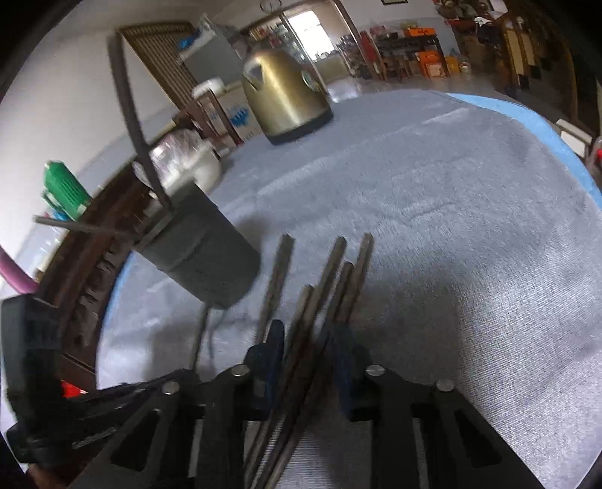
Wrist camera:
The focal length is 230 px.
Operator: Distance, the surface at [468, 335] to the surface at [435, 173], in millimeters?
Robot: 161 mm.
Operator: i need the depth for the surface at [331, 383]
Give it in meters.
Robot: 0.131 m.
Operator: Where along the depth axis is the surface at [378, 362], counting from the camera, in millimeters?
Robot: 123 mm.
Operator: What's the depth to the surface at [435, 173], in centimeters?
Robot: 19.1 cm.
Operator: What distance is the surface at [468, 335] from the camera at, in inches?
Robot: 4.1 in.
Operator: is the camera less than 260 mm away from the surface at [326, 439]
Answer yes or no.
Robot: Yes.
